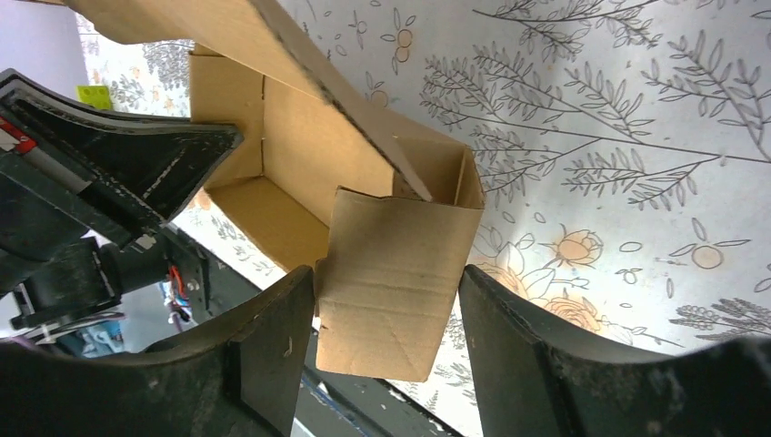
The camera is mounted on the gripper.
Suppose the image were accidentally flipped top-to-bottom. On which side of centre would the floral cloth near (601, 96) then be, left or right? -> right
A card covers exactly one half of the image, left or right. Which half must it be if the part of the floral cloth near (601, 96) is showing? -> left
